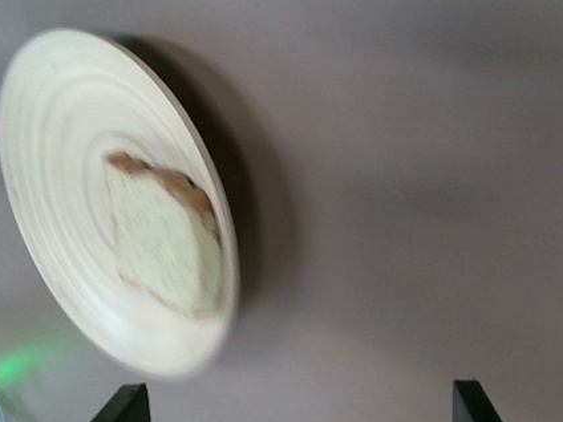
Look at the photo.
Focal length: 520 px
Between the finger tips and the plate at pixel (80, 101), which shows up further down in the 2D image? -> the finger tips
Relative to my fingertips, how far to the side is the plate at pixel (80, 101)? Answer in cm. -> left by 20.1cm
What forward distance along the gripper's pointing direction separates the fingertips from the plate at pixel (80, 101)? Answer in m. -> 0.283m
